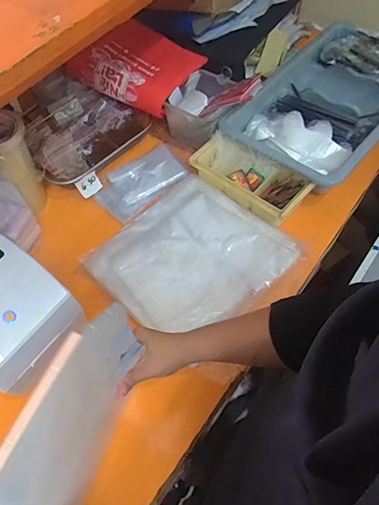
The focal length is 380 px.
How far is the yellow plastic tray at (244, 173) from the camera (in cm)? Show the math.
Edges: (200, 147), (296, 206)
Real span ≈ 23.0 cm
Span in pixels = √((296 - 200)² + (206 - 147)²) = 113 px
Distance = focal length × real span / span in pixels = 380 × 23.0 / 113 = 77.3 cm
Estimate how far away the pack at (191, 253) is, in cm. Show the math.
Edges: (133, 318), (249, 211)
Real span ≈ 30.1 cm
Span in pixels = √((249 - 133)² + (318 - 211)²) = 158 px
Distance = focal length × real span / span in pixels = 380 × 30.1 / 158 = 72.4 cm
